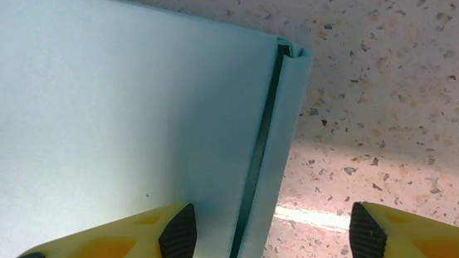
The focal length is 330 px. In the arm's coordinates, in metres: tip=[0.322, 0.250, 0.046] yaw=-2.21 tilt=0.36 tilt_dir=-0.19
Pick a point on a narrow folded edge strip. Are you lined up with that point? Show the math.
Narrow folded edge strip: at (281, 137)
Where the gripper would land: (275, 209)
Offset right in the image ≈ 0.003 m
Offset up in the image ≈ 0.023 m
Image right, in the arm's axes = (cos(yaw), sin(yaw)) = (cos(-2.21), sin(-2.21)) = (-0.597, -0.803)
Image up, in the arm's axes = (-sin(yaw), cos(yaw)) = (0.803, -0.597)
Move = offset right · image right + offset up · image up = 0.003 · (-0.597, -0.803) + 0.023 · (0.803, -0.597) = (0.017, -0.016) m
Goal = tip + move = (0.322, 0.250) + (0.017, -0.016) = (0.339, 0.234) m
Length of the move = √(0.017² + (-0.016)²) = 0.023 m
Lined up (within 0.02 m)? 0.023 ≥ 0.02, so no
